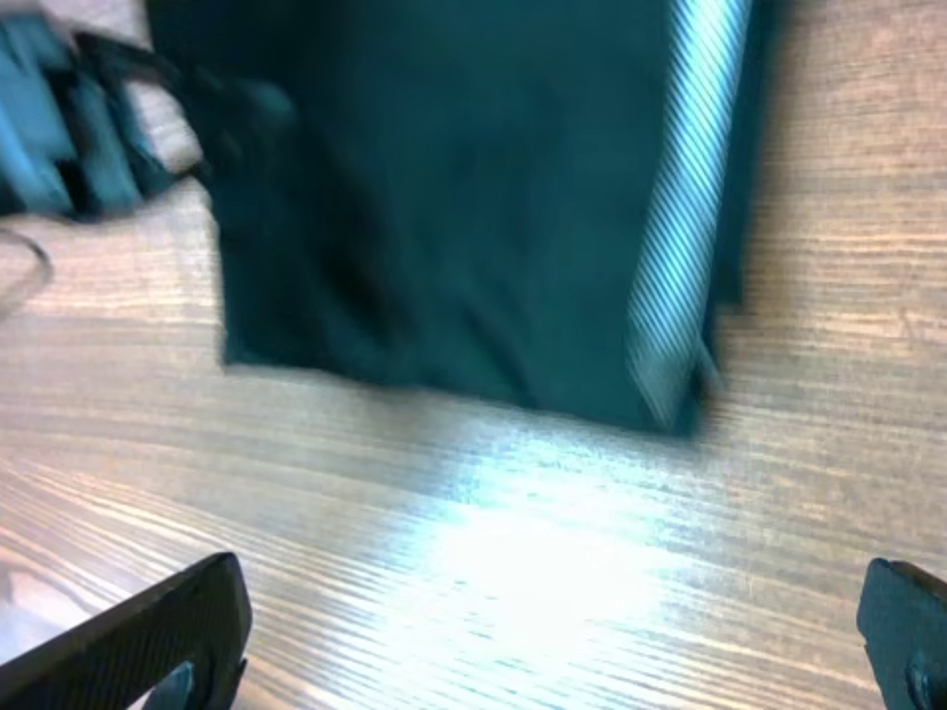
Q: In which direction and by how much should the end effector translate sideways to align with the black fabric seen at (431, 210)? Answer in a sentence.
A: My estimate is 59 mm left.
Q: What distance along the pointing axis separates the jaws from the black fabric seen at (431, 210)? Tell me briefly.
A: 199 mm along the approach axis.
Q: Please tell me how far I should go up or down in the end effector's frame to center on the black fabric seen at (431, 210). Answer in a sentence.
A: That's 14 mm up, gripper frame.
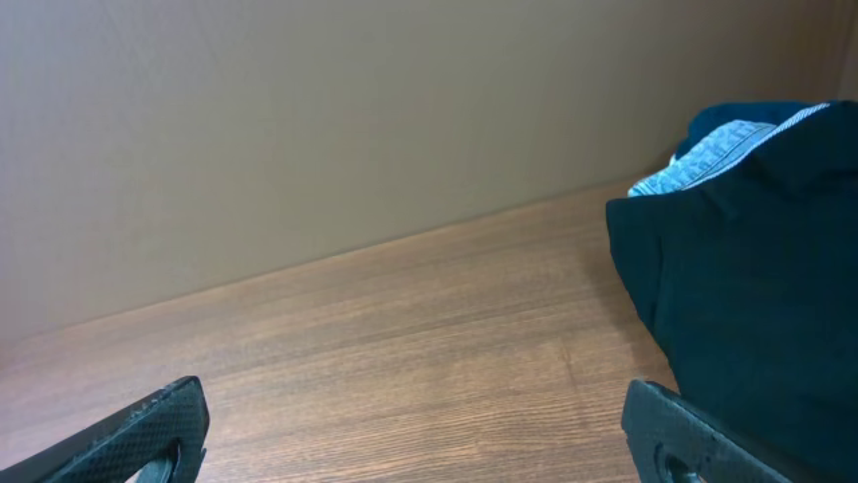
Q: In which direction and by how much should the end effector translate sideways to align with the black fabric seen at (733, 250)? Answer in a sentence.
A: My estimate is 240 mm right.
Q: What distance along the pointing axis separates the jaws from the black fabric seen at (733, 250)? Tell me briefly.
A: 233 mm along the approach axis.
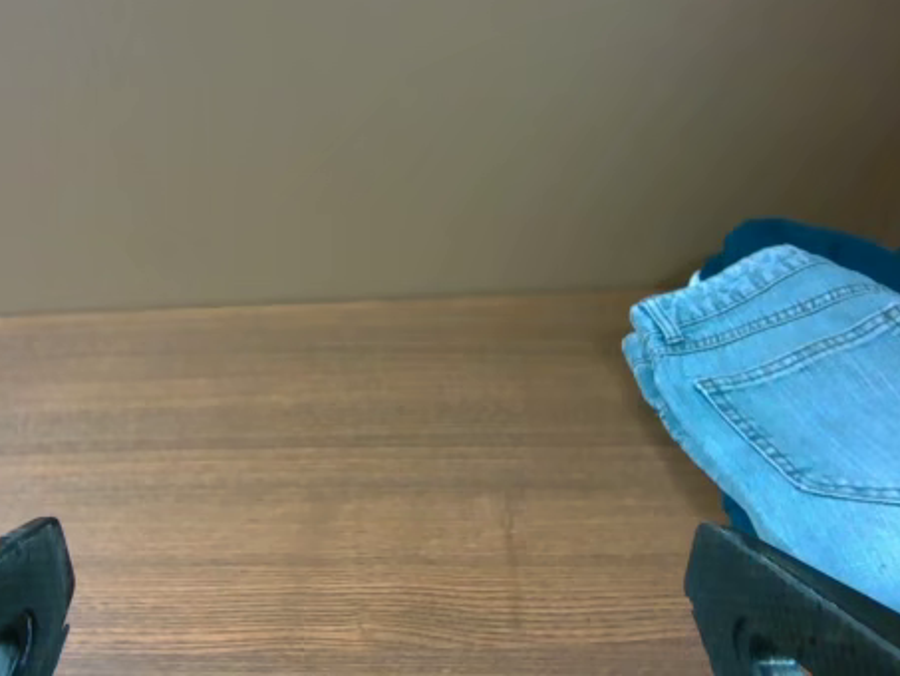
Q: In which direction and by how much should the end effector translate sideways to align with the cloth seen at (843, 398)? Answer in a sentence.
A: My estimate is 266 mm right.
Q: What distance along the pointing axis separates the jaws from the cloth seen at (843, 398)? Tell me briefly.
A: 256 mm along the approach axis.
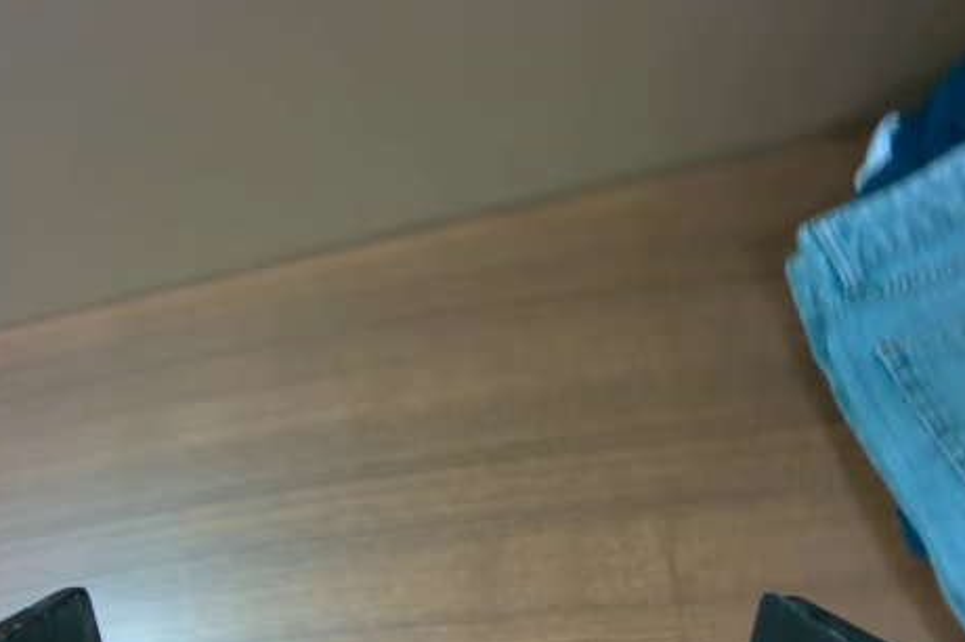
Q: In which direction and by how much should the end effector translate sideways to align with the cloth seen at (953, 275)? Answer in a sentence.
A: My estimate is 290 mm right.
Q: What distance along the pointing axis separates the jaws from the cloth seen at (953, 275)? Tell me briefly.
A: 303 mm along the approach axis.
